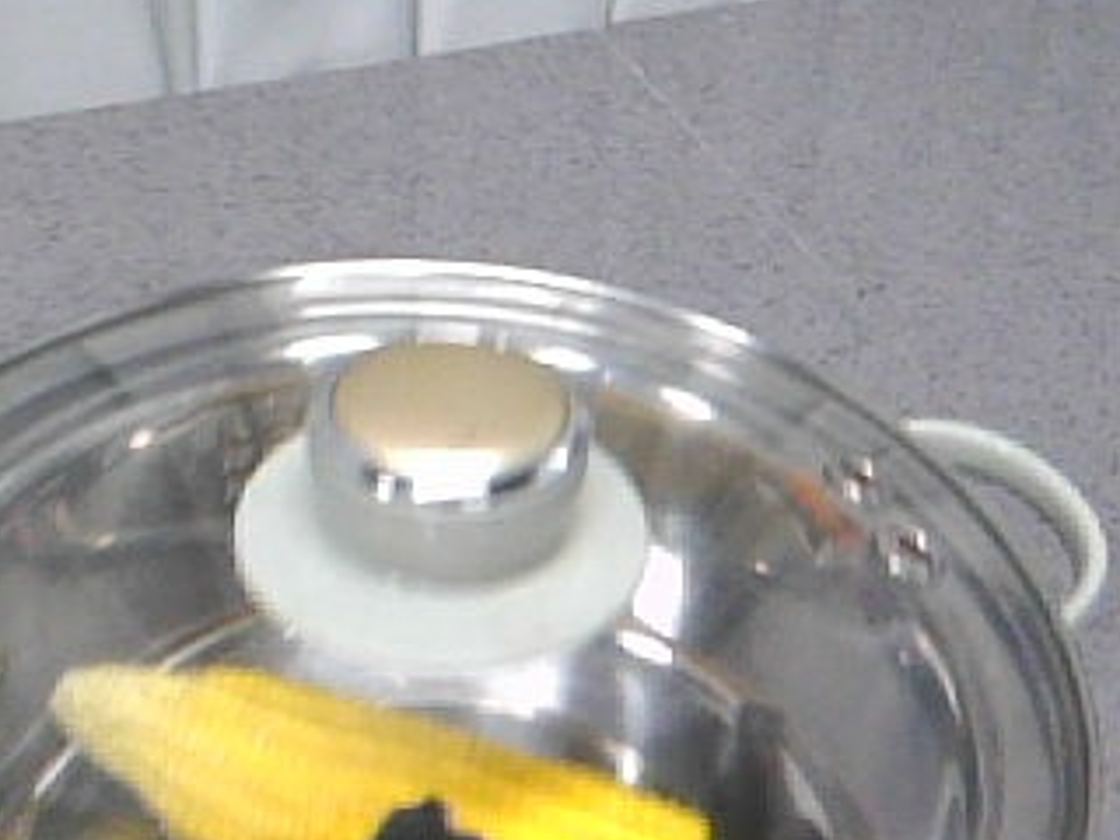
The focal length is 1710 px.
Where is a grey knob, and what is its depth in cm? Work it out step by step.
Position in the image: (449, 449)
Endpoints: (313, 462), (582, 462)
Size in pixels = 582 - 313 = 269 px
Real size ≈ 4.3 cm
Depth = focal length * real size / size in pixels = 1710 * 4.3 / 269 = 27.3 cm
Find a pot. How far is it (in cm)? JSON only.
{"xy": [705, 537], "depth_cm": 39.3}
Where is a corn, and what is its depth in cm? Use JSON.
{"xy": [260, 771], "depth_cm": 35.6}
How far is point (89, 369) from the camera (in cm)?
36.5
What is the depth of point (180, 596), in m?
0.400
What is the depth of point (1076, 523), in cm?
37.5
